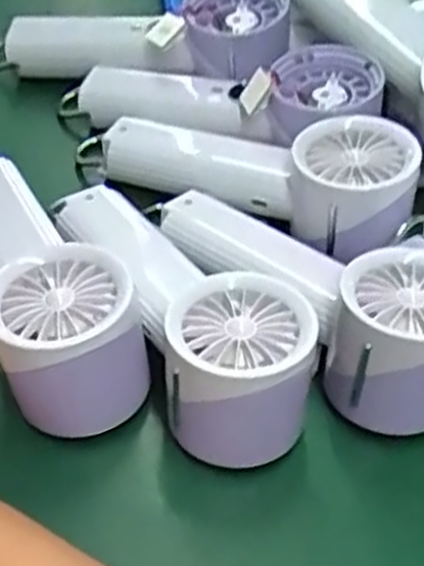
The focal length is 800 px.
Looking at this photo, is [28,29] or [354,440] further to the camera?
[28,29]

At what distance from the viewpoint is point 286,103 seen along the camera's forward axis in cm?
44.9

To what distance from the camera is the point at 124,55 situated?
0.527 metres

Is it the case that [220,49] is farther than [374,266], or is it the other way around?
[220,49]

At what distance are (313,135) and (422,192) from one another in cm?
9.0

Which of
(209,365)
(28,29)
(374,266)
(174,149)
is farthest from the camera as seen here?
(28,29)

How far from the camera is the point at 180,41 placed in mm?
495

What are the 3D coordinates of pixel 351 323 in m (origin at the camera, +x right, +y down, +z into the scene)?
(0.060, 0.018, 0.345)

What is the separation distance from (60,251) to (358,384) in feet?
0.465

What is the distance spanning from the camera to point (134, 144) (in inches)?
18.30

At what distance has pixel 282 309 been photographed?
0.339 m

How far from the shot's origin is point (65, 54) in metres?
0.531

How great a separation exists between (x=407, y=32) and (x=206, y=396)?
282 mm

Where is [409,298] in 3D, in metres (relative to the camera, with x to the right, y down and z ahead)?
(0.086, 0.007, 0.351)

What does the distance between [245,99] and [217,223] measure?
8.5 cm

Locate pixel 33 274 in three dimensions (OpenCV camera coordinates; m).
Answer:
(-0.077, -0.003, 0.348)

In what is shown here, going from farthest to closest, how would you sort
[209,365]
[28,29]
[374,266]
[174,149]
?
[28,29], [174,149], [374,266], [209,365]

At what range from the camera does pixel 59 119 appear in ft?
1.685

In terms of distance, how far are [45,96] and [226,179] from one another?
158mm

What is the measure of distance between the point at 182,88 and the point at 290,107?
75 millimetres

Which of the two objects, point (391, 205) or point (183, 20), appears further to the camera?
point (183, 20)

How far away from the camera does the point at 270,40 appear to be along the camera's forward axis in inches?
19.53

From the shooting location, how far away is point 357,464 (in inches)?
14.19
